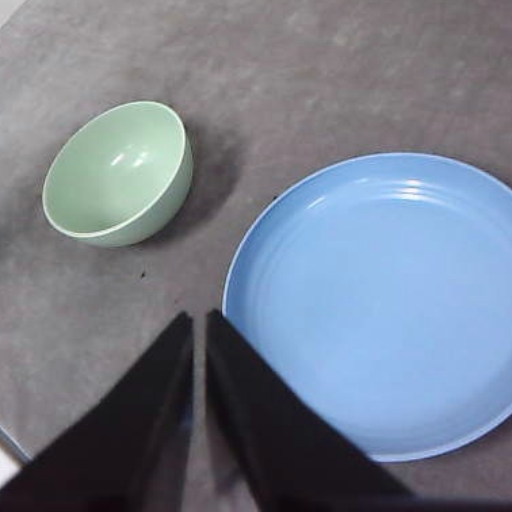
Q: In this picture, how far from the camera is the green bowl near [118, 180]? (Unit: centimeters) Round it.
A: Approximately 56 cm.
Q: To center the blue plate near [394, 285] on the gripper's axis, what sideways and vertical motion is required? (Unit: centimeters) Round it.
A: 12 cm to the right, 13 cm down.
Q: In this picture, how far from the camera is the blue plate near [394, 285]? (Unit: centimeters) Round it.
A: Approximately 39 cm.
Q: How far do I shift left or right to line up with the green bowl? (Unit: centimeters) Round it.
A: 7 cm to the left.
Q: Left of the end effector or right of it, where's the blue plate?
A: Right.
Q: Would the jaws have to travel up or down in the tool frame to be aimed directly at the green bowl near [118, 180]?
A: Down.
